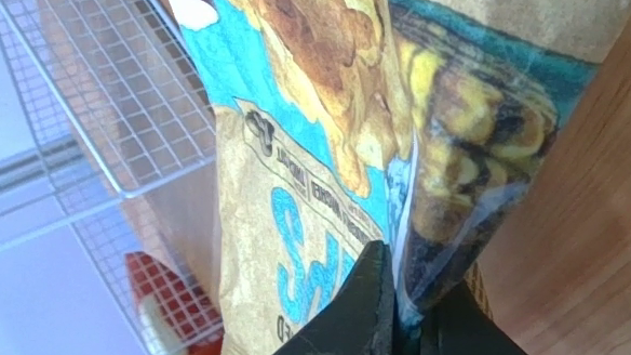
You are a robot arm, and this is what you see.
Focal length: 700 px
### I want to know how far the surface at (74, 267) is from the camera.
The camera is 963 millimeters from the surface at (74, 267).

### Is the surface at (12, 169) farther from the camera than the surface at (136, 42)? (yes/no)
Yes.

### What's the range from the camera to the surface at (555, 220)?
Close to 218 millimeters.

### As seen in the photo, which lies farther from the camera: the surface at (574, 298) or the surface at (608, 134)?
My answer is the surface at (574, 298).

